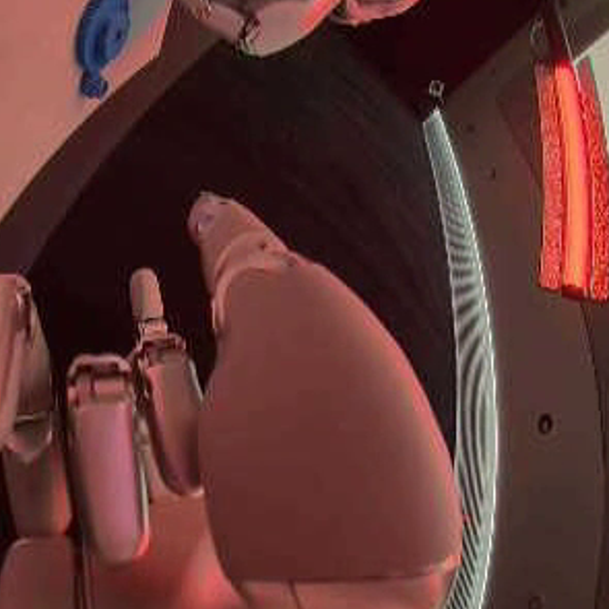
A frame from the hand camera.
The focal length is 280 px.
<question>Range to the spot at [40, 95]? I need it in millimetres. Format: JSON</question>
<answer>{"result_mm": 117}</answer>
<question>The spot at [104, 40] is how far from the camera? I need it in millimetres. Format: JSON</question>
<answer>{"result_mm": 143}</answer>
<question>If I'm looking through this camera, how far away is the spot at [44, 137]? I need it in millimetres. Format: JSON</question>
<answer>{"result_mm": 142}</answer>
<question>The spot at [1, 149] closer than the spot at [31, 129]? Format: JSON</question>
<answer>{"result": true}</answer>
